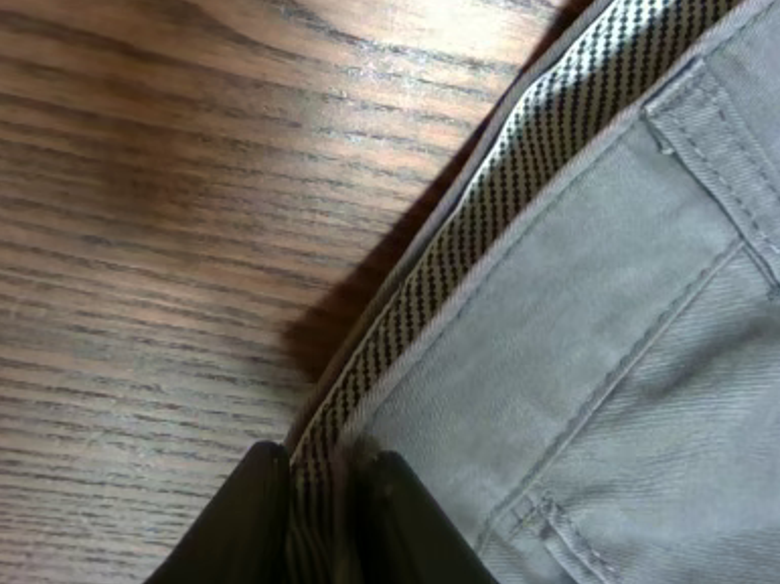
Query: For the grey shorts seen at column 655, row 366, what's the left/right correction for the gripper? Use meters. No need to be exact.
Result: right 0.07 m
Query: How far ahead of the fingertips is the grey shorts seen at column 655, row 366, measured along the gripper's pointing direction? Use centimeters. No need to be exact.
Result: 4 cm
